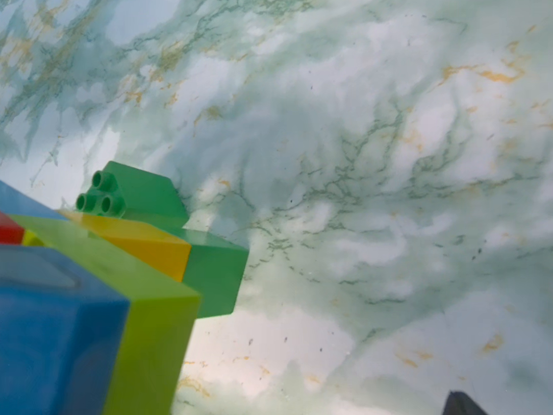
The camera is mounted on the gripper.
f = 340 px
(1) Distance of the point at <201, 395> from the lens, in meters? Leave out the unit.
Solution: 0.171
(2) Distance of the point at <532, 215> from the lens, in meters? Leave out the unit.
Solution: 0.111
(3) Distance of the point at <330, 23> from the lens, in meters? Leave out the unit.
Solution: 0.165
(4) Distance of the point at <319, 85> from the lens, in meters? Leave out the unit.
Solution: 0.162
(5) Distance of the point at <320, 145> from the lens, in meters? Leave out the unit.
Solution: 0.157
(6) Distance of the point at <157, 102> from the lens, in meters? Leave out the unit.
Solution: 0.225
